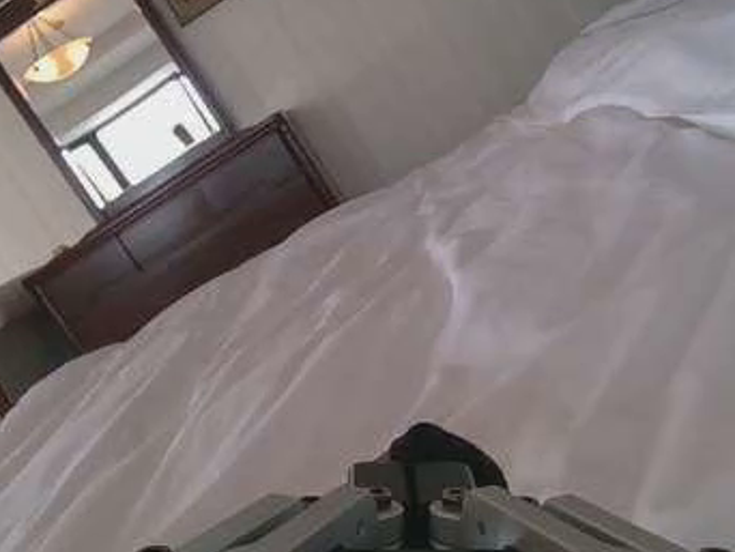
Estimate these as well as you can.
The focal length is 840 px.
From the lens, the spot at pixel 209,344 is about 1.04 m away.
Along the camera's viewing axis, the spot at pixel 224,192 is 3.08 m out.
The depth of the spot at pixel 394,228 is 1.11 m.
